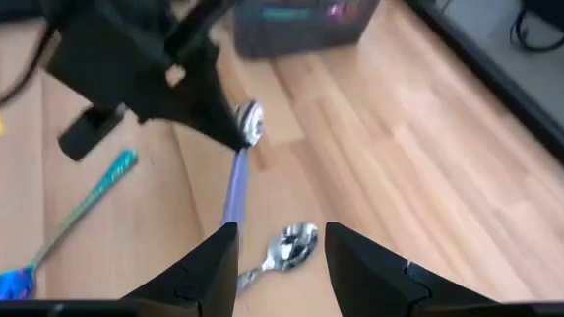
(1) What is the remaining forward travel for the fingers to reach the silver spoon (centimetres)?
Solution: 14.1
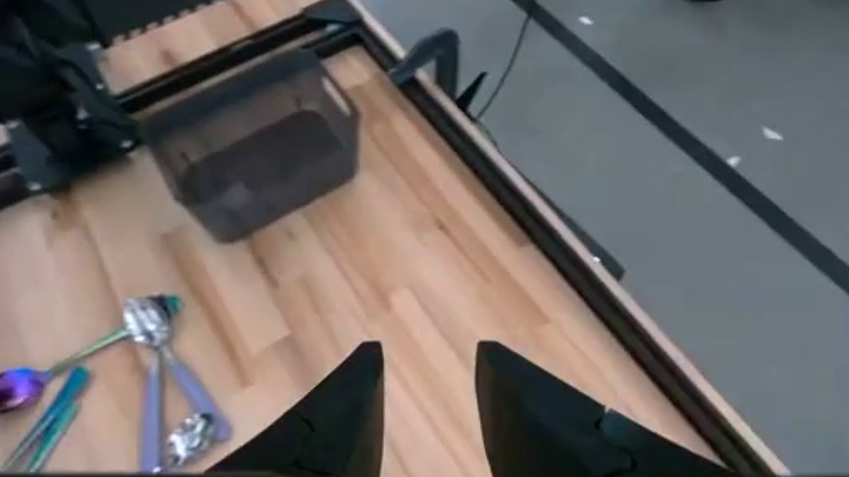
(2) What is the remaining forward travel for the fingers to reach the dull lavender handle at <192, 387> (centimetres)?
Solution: 32.6
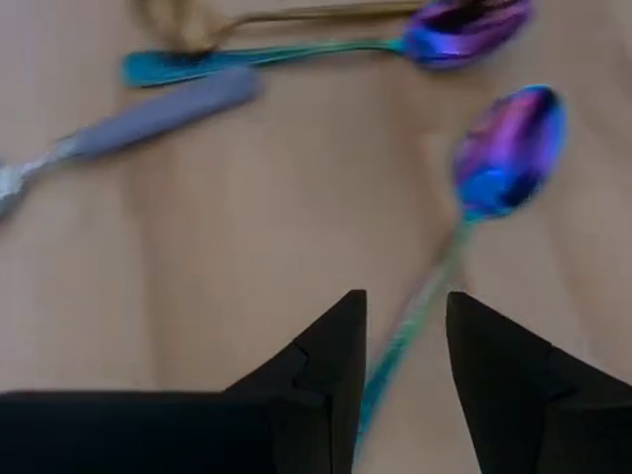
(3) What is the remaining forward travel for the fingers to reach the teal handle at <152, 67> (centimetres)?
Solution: 12.6
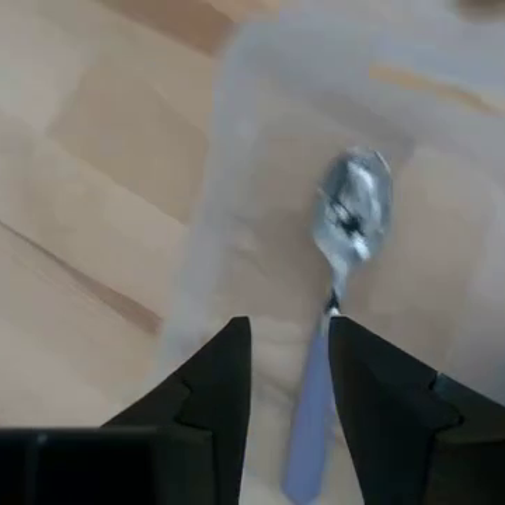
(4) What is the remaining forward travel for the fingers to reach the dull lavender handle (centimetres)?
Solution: 7.5
